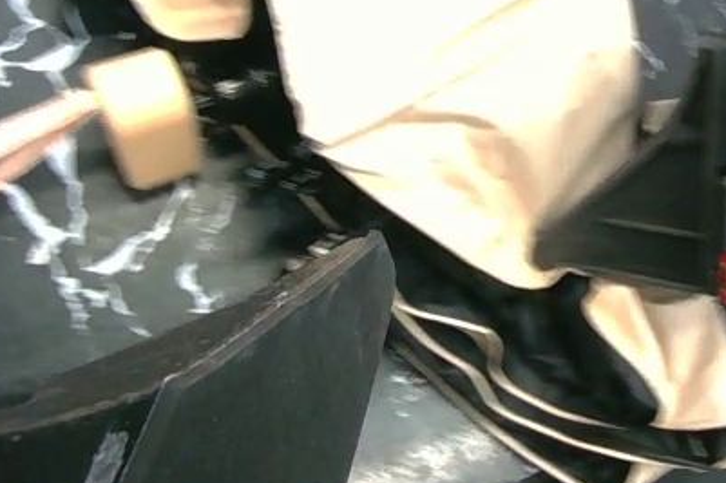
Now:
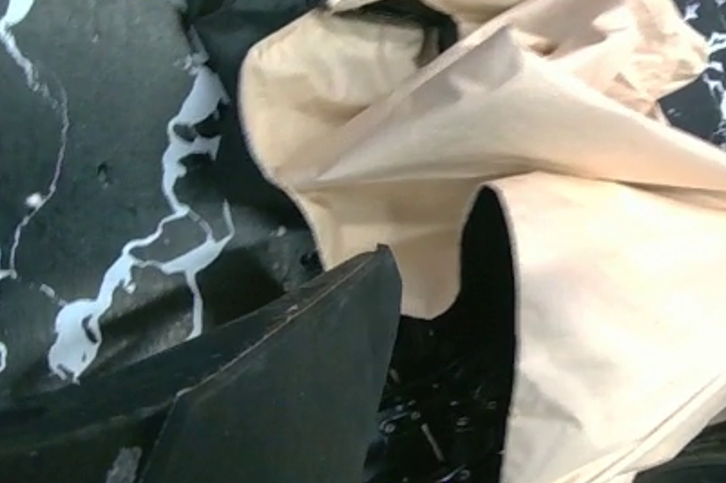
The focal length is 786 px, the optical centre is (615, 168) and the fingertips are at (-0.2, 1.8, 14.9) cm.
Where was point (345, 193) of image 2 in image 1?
out of view
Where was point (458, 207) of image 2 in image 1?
out of view
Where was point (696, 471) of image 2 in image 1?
[589, 213]
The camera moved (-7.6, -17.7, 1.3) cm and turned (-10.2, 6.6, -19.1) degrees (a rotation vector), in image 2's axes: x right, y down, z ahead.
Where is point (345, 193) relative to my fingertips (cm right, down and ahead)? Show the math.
Same point in image 1: out of view, so can't triangulate
Depth ≈ 20.5 cm
Right of the camera = (x - centre x) * depth / focal length = (345 - 615) * 20.5 / 786 = -7.0 cm
Down from the camera = (y - centre y) * depth / focal length = (193 - 168) * 20.5 / 786 = 0.7 cm
From the fingertips = (right, down, depth) - fingertips = (-7.0, 0.7, 20.5) - (-0.2, 1.8, 14.9) = (-6.8, -1.1, 5.6) cm
If I closed now, would that point be between the fingertips? no
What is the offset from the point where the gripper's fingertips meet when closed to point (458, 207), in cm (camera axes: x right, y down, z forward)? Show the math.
Same point in image 1: out of view, so can't triangulate
Depth ≈ 21.3 cm
Right of the camera = (x - centre x) * depth / focal length = (458 - 615) * 21.3 / 786 = -4.3 cm
Down from the camera = (y - centre y) * depth / focal length = (207 - 168) * 21.3 / 786 = 1.1 cm
From the fingertips = (right, down, depth) - fingertips = (-4.3, 1.1, 21.3) - (-0.2, 1.8, 14.9) = (-4.1, -0.7, 6.4) cm
If I closed now, would that point be between the fingertips? no
